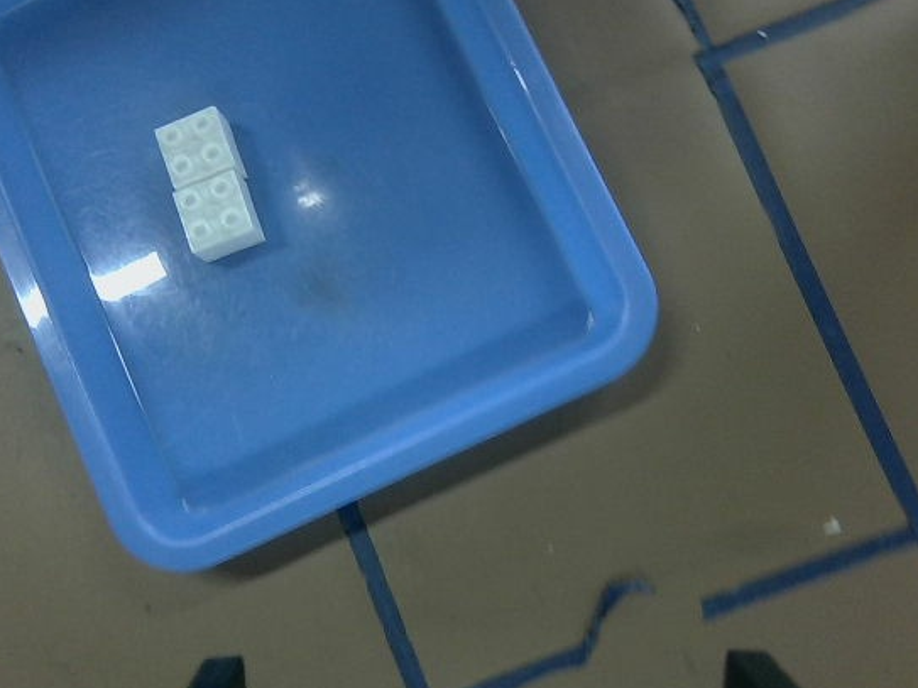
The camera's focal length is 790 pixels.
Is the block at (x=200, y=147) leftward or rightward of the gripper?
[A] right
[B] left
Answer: [B] left
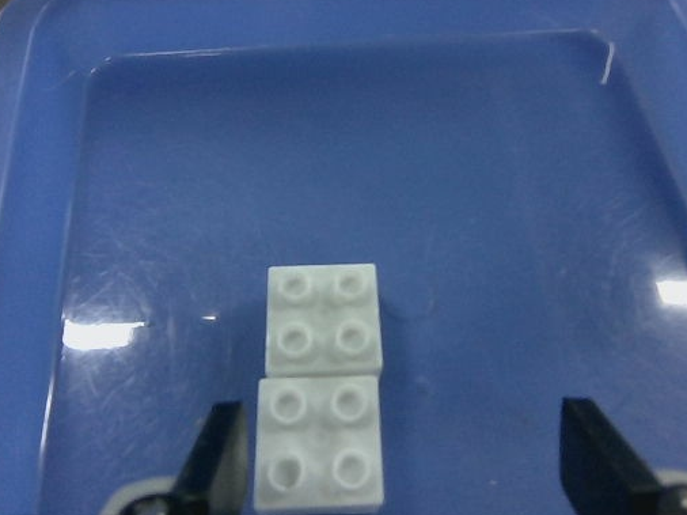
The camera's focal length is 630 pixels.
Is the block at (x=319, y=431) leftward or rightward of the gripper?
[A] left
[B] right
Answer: [A] left
